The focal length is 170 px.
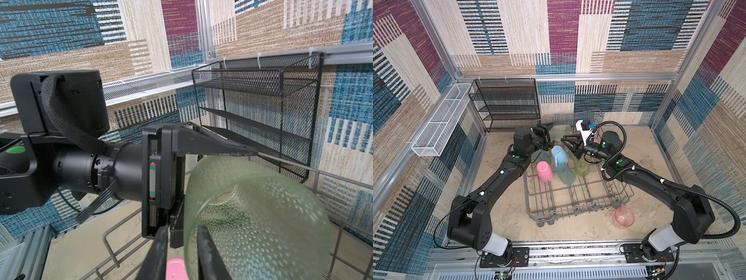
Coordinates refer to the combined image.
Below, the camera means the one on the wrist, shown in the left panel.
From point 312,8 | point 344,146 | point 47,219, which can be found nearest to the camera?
point 312,8

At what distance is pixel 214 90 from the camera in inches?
27.91

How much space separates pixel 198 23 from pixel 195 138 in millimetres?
648

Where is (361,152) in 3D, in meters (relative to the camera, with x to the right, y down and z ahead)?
(0.375, 0.026, 0.369)

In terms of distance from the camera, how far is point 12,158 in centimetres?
15.6

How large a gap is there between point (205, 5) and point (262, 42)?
27.3cm

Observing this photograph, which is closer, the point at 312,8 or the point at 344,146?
the point at 312,8

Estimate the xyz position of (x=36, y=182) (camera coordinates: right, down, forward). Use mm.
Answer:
(-140, 38, 154)

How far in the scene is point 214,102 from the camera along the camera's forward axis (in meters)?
0.74

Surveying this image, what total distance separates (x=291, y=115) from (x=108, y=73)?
0.57 metres

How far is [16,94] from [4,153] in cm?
5.6

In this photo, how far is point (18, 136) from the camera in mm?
183

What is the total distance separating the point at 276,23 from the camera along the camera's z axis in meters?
0.43

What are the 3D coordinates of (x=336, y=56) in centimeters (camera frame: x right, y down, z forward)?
(28.7, -14.9, 32.8)

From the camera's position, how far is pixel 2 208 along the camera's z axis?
0.15 m

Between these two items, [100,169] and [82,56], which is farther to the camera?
[82,56]

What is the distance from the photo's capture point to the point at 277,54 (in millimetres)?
416

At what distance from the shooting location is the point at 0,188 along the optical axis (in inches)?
5.76

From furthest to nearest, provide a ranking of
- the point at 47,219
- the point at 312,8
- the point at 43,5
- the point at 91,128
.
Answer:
the point at 47,219, the point at 43,5, the point at 312,8, the point at 91,128

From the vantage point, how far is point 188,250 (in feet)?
0.32

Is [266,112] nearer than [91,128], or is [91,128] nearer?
[91,128]

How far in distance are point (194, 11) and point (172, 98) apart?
0.30 m

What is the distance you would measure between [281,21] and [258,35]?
0.07 metres
